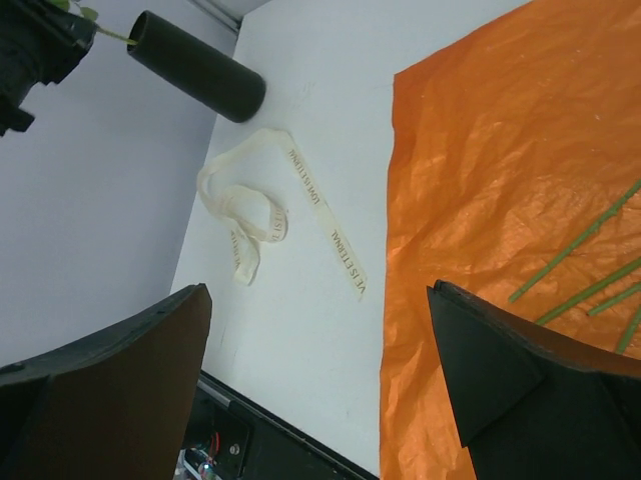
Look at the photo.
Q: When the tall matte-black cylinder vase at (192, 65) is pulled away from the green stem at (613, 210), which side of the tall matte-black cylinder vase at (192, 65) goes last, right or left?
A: right
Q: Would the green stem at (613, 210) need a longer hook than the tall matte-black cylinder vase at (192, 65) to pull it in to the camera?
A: no
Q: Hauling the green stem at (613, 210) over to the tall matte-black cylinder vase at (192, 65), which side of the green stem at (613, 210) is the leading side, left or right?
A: left
